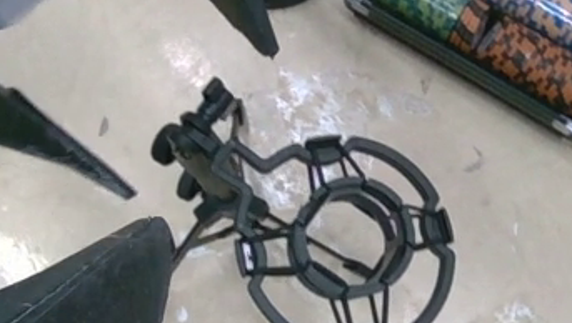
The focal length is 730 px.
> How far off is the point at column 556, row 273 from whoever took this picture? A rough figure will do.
About 0.49 metres.
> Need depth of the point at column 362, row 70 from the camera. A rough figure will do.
It's 0.54 metres away.
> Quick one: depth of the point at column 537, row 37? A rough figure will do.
Roughly 0.49 metres.
